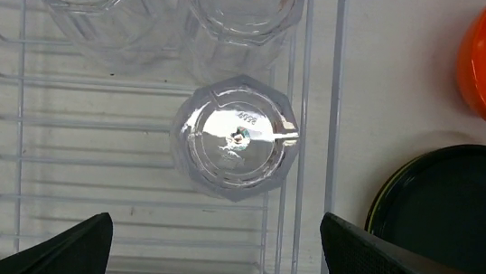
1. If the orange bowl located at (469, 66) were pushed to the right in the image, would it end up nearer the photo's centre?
no
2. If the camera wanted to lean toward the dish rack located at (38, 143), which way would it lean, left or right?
left
